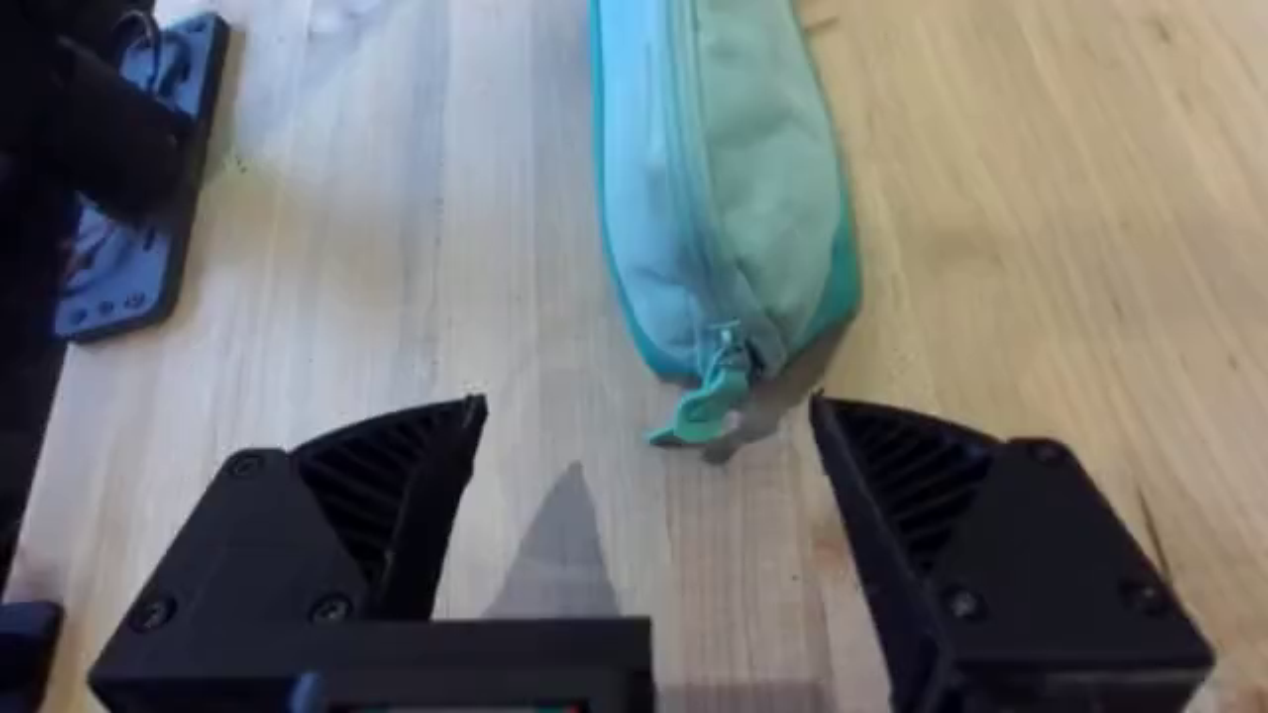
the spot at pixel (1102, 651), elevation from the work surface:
13.9 cm
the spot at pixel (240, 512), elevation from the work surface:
15.5 cm
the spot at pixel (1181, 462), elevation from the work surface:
0.0 cm
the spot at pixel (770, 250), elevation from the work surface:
6.1 cm
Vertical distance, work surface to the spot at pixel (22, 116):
7.7 cm
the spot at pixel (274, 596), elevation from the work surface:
16.2 cm
